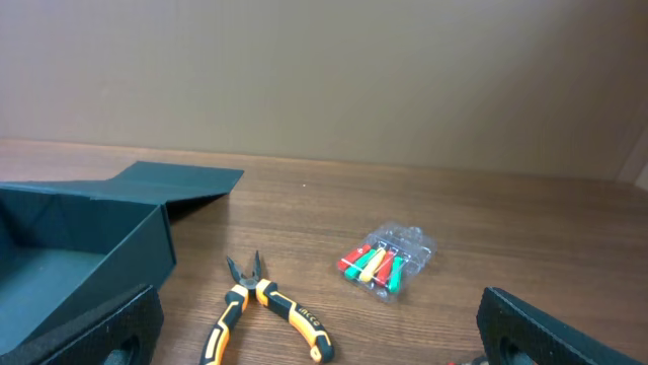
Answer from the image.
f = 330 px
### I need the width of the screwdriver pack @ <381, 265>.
7.1 centimeters

